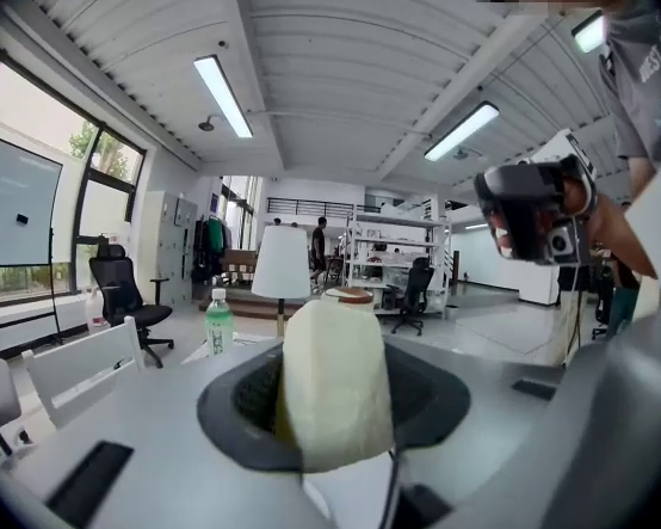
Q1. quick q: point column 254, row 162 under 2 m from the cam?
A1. nope

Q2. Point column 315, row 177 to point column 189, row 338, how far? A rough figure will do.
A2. 3.4 m

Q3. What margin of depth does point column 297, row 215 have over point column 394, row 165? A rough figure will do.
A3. 2.0 m

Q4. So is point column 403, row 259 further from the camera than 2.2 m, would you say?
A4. yep

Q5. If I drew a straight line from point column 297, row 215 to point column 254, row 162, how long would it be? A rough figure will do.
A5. 1.9 m

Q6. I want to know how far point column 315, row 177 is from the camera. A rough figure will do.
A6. 3.3 m

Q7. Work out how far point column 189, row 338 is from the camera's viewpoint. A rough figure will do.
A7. 1.8 m

